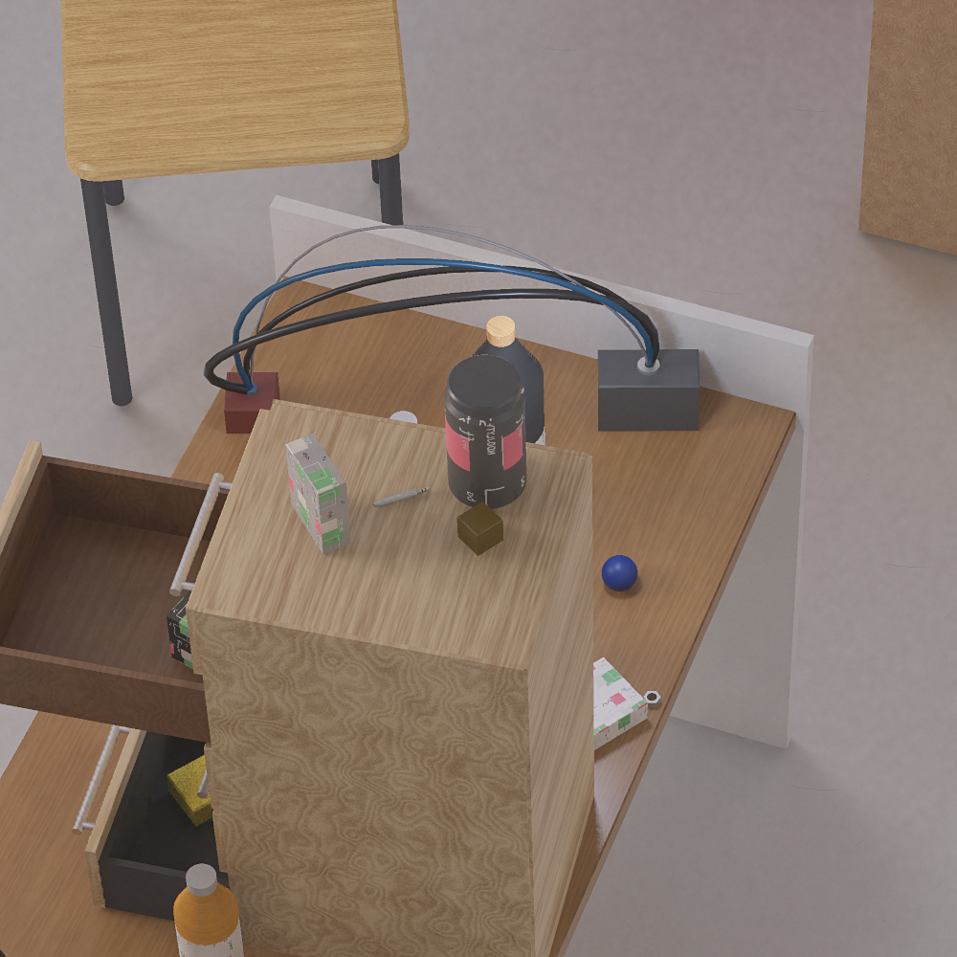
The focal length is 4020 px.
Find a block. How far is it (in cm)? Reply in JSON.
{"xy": [479, 528], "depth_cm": 370.4}
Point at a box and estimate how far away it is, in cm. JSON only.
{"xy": [318, 493], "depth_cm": 366.1}
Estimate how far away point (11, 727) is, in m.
5.086
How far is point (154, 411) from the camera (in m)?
5.426
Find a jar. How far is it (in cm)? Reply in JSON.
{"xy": [485, 432], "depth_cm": 366.7}
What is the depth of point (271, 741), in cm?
381.5
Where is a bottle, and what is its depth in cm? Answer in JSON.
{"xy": [207, 917], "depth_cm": 395.1}
